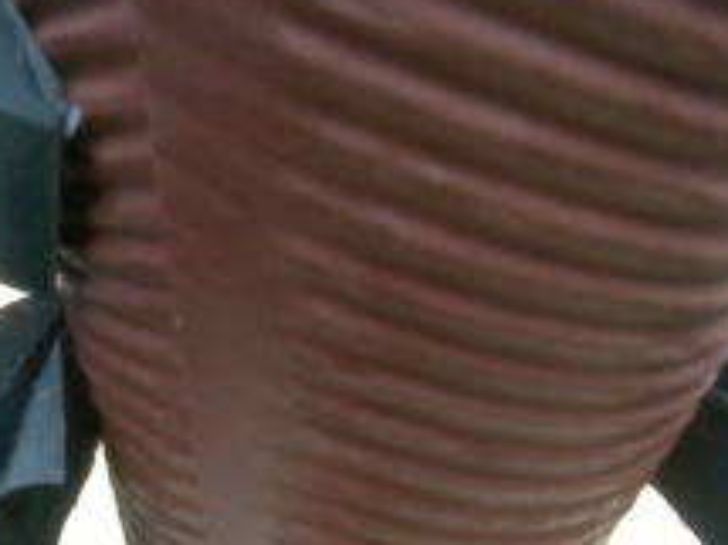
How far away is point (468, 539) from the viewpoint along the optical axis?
0.209 feet

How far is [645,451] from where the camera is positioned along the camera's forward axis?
6.7 cm

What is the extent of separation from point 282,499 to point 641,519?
0.18m

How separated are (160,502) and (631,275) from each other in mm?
47

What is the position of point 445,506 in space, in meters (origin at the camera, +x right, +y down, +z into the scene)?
(0.006, 0.019, 0.061)

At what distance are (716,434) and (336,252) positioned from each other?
0.06 m

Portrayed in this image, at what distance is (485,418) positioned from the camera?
5.6 cm

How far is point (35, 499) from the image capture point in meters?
0.07

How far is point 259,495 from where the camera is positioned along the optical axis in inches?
2.44

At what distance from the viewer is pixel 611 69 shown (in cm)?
4.4

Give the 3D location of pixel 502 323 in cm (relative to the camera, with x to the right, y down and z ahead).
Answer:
(0.9, 0.3, 5.2)

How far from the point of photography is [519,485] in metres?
0.06

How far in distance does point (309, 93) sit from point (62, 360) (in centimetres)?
4.9

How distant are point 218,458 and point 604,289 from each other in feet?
0.11

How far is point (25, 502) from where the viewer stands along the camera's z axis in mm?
67

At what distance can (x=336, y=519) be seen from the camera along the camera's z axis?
61 mm

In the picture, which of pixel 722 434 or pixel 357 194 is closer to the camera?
pixel 357 194

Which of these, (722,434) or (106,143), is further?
(722,434)

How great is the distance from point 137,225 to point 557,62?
32 millimetres

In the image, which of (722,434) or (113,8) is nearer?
(113,8)

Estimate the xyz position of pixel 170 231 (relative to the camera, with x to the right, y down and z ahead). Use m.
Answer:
(-0.014, -0.003, 0.053)
